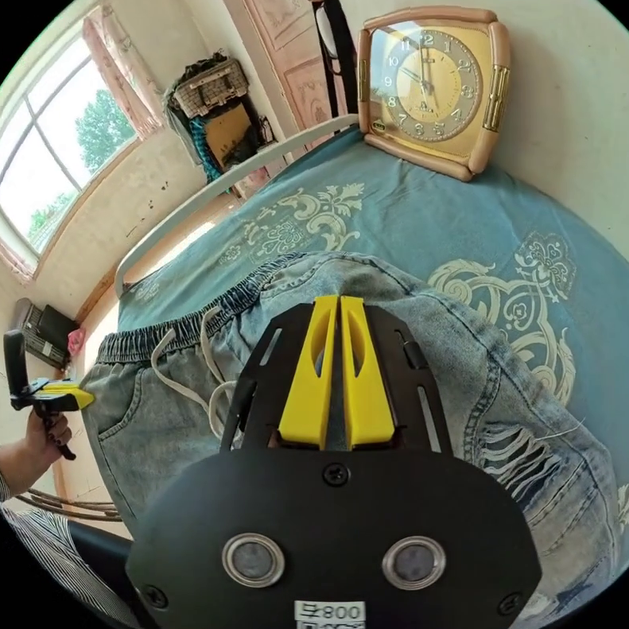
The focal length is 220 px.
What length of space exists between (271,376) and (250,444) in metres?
0.025

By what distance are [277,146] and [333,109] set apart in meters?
0.389

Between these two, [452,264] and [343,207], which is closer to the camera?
[452,264]

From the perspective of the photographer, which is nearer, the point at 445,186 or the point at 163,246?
the point at 445,186

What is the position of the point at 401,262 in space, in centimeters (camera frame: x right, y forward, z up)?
(10.7, 25.4, 6.4)

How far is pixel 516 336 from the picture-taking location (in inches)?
6.50

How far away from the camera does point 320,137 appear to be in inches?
16.07

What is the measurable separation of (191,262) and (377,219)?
0.368 meters

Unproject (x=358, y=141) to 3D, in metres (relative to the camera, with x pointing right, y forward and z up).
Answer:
(0.095, 0.427, 0.413)

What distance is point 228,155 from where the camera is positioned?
129.5 cm

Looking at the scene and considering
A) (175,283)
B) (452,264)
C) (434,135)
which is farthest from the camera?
(175,283)

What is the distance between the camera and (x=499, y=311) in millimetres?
183

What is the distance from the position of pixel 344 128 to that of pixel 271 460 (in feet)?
1.980

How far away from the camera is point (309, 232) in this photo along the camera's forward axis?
0.337m

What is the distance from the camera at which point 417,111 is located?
11.05 inches

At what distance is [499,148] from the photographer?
0.232 meters

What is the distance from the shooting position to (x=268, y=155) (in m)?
0.400

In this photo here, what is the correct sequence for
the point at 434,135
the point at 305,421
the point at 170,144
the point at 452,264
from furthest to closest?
the point at 170,144, the point at 434,135, the point at 452,264, the point at 305,421

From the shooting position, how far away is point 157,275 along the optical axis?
1.472 feet

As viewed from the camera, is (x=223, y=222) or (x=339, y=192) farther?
(x=223, y=222)

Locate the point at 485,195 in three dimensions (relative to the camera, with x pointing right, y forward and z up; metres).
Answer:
(0.262, 0.248, 0.184)

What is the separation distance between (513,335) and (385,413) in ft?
0.675

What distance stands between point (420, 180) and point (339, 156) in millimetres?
214
